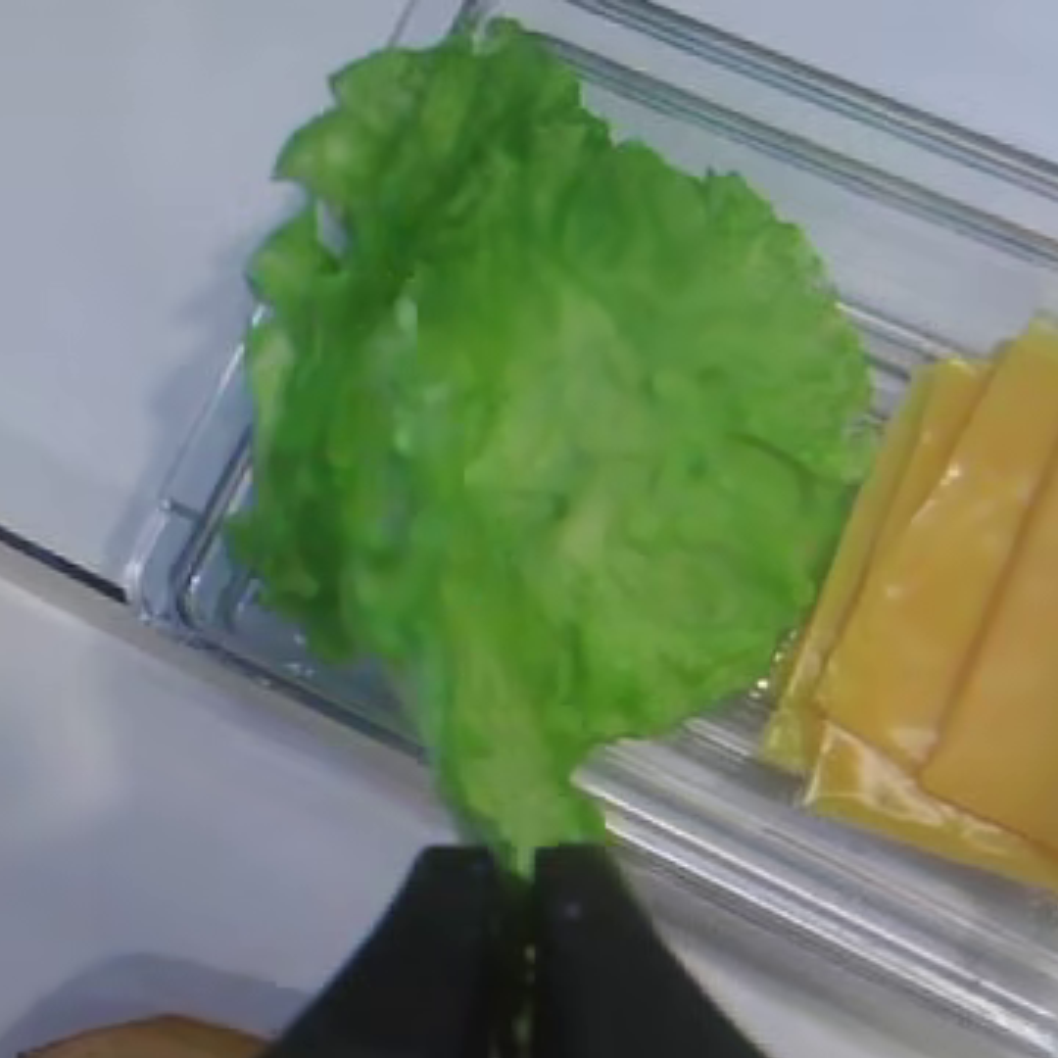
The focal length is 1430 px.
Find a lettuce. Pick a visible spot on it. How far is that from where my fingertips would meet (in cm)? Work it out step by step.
Where the fingertips would meet: pixel (514, 954), depth ~ 12.2 cm
Lettuce: pixel (559, 383), depth ~ 26.8 cm
Ahead = object depth - fingertip depth = 26.8 - 12.2 = 14.6 cm
Right of the fingertips ~ 0.8 cm
Down from the fingertips ~ -7.7 cm
Total distance = sqrt(ahead**2 + right**2 + down**2) = sqrt(14.6**2 + 0.8**2 + (-7.7)**2) = 16.5 cm
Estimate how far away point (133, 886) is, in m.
0.31
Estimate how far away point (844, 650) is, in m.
0.26
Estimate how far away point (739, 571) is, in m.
0.27
